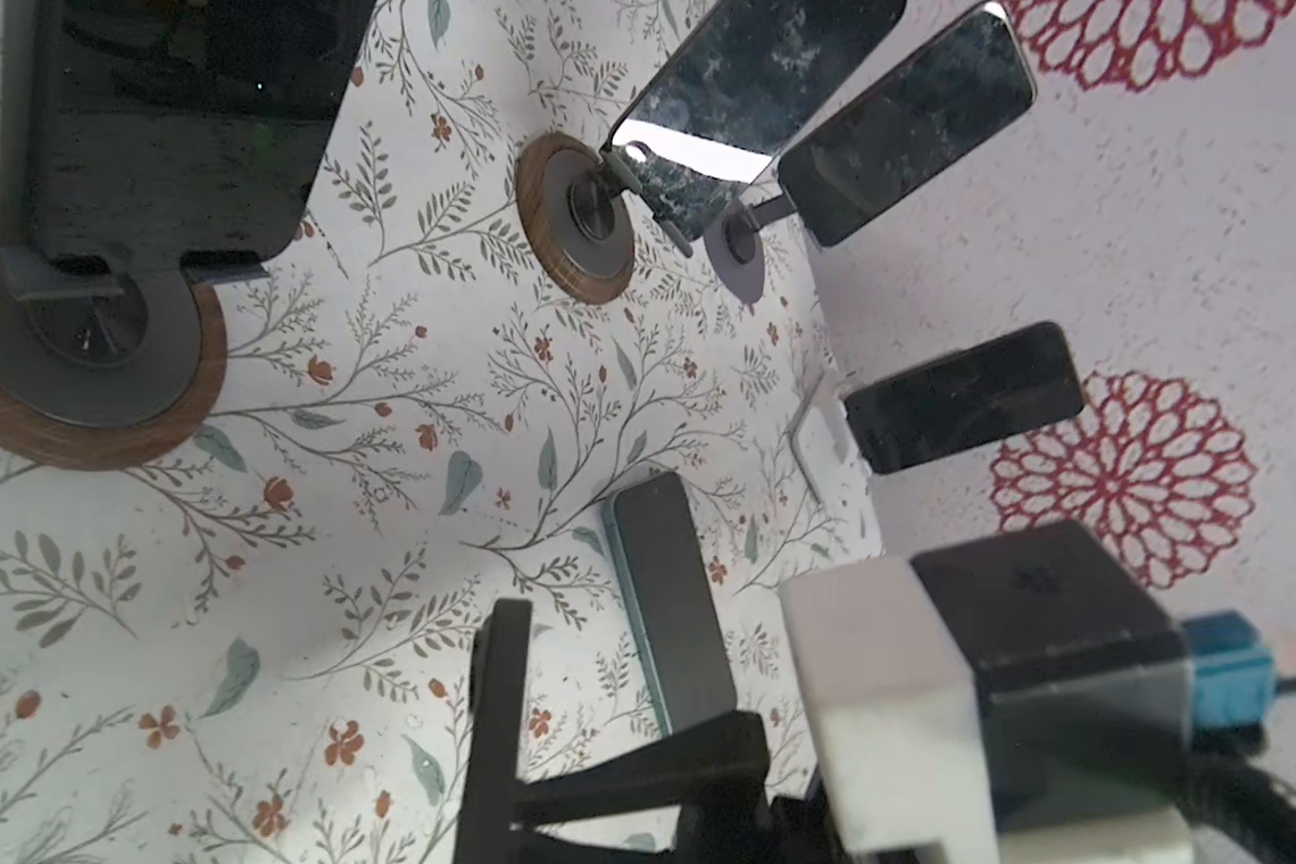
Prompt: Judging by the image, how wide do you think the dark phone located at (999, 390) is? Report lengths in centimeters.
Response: Probably around 6.7 centimeters.

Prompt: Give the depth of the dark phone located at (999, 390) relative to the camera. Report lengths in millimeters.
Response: I'd say 534 millimeters.

